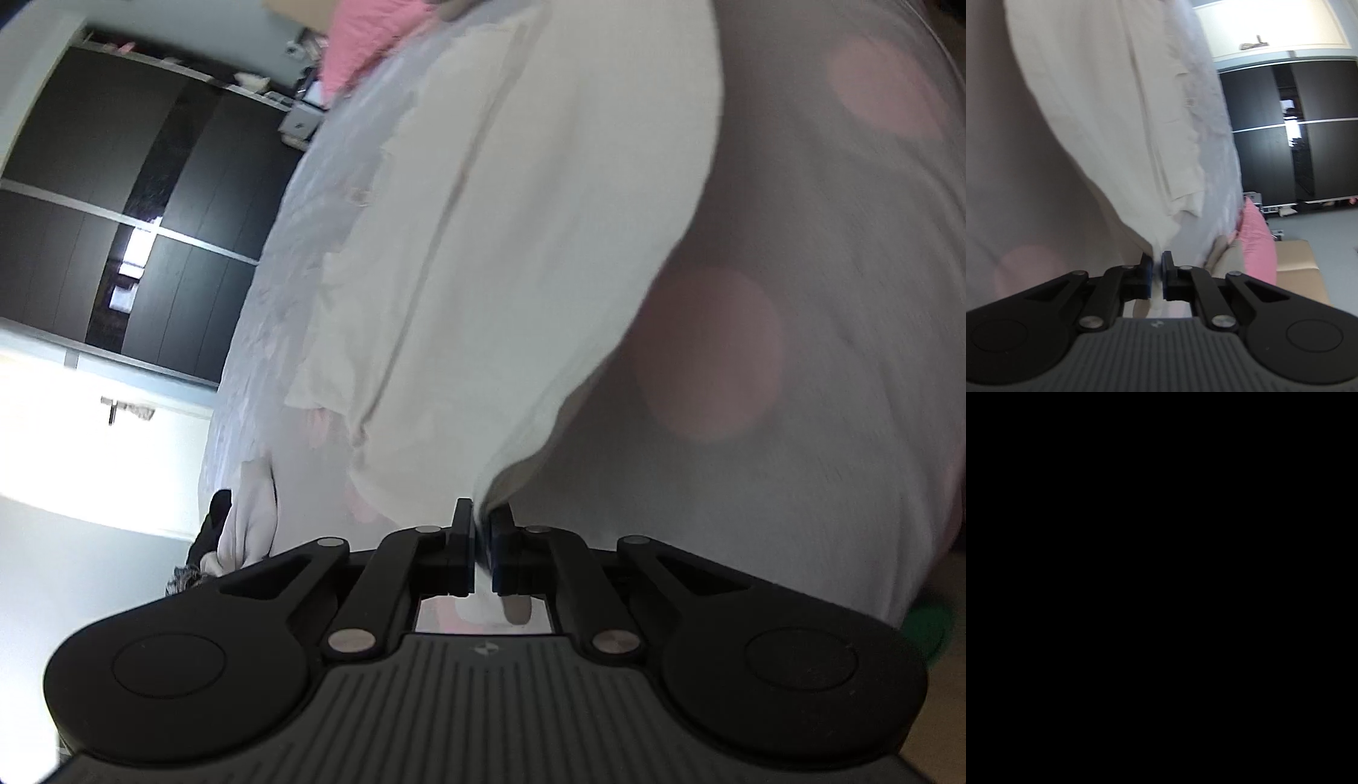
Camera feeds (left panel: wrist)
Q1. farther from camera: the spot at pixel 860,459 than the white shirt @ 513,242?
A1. nope

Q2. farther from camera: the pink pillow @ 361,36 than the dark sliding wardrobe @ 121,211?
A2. nope

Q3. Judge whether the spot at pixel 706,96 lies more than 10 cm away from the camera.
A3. yep

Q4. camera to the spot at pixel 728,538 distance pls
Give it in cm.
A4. 13.6 cm

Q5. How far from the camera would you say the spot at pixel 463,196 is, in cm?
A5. 33.0 cm

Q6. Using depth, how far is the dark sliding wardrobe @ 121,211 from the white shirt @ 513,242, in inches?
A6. 102.2 in

